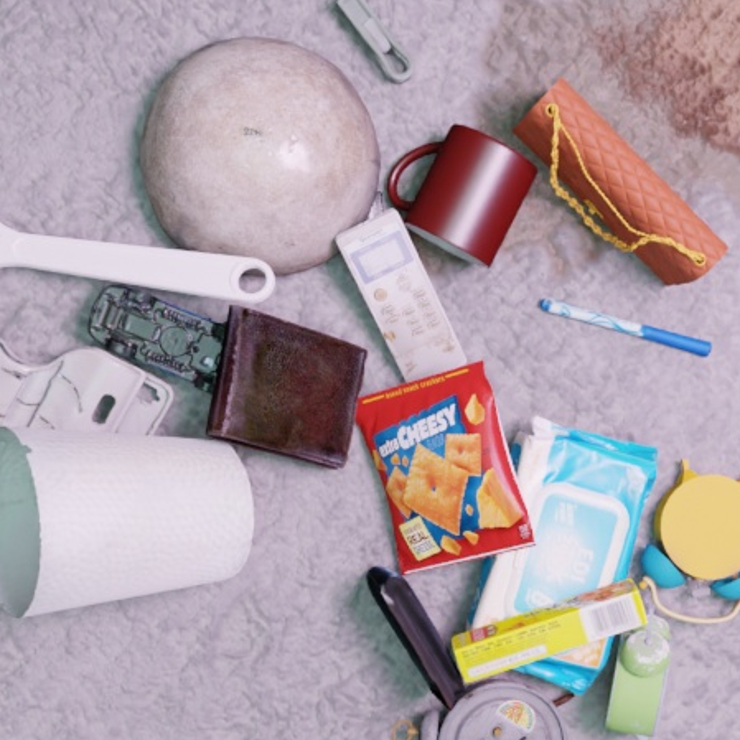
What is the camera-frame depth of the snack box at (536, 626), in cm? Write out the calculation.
Edge pixels: (455, 662), (643, 601)
True size across the line of sight ≈ 15.1 cm
Apparent size = sqrt((643 - 455)^2 + (662 - 601)^2) = 198 px
Focal length ≈ 1510 px
Distance from the camera = focal length * true size / apparent size = 1510 * 15.1 / 198 = 115.2 cm
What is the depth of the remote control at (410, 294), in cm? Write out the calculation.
Edge pixels: (364, 220), (438, 373)
True size across the line of sight ≈ 12.9 cm
Apparent size = sqrt((438 - 364)^2 + (373 - 220)^2) = 170 px
Distance from the camera = focal length * true size / apparent size = 1510 * 12.9 / 170 = 114.6 cm
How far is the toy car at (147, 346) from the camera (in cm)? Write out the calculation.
Edge pixels: (90, 308), (221, 360)
True size across the line of sight ≈ 10.6 cm
Apparent size = sqrt((221 - 90)^2 + (360 - 308)^2) = 141 px
Distance from the camera = focal length * true size / apparent size = 1510 * 10.6 / 141 = 113.5 cm
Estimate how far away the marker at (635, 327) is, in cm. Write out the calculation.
Edge pixels: (538, 304), (711, 350)
True size across the line of sight ≈ 14.2 cm
Apparent size = sqrt((711 - 538)^2 + (350 - 304)^2) = 179 px
Distance from the camera = focal length * true size / apparent size = 1510 * 14.2 / 179 = 119.8 cm
